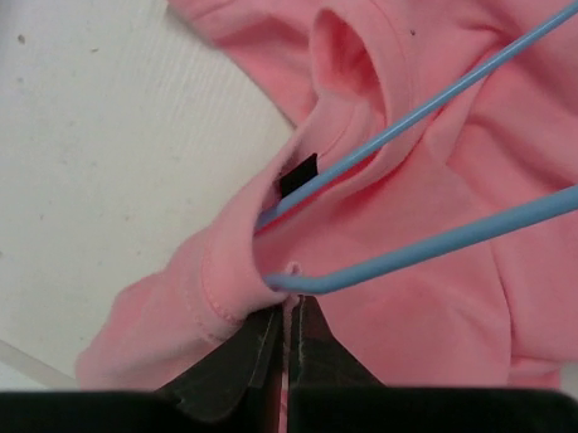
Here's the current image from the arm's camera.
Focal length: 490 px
Query: Between the spot at pixel <545, 139> and the spot at pixel <121, 175>, which is further from where the shot was taken?
Result: spot at pixel <121, 175>
Query: Between the spot at pixel <83, 312> and the spot at pixel <548, 296>, which is further from where the shot was taken?
Result: spot at pixel <83, 312>
Query: Between the spot at pixel <224, 371> and the spot at pixel <27, 38>, which is further from where the shot was taken?
Result: spot at pixel <27, 38>
Query: Let me know the depth of the spot at pixel <73, 193>. [centimetres] No need to be exact. Digits only.
Result: 29
Query: Calculate the distance from the spot at pixel <27, 38> to the spot at pixel <224, 371>. [centimetres] No need to be exact. Digits only.
Result: 29
